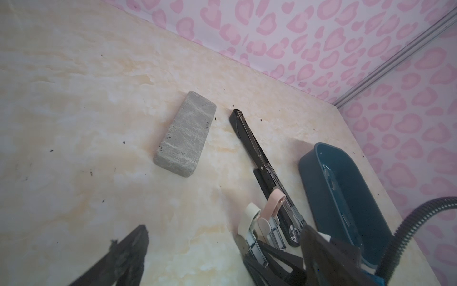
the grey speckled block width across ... 6.3 centimeters.
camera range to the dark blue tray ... 41.4 centimeters.
